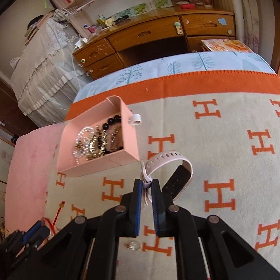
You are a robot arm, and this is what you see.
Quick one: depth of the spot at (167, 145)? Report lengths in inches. 8.3
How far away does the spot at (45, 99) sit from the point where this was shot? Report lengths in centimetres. 117.5
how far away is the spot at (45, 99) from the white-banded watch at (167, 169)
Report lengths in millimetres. 1579
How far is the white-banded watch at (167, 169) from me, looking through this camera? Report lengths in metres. 0.193
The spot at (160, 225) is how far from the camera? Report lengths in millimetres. 63
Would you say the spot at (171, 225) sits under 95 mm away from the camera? Yes.
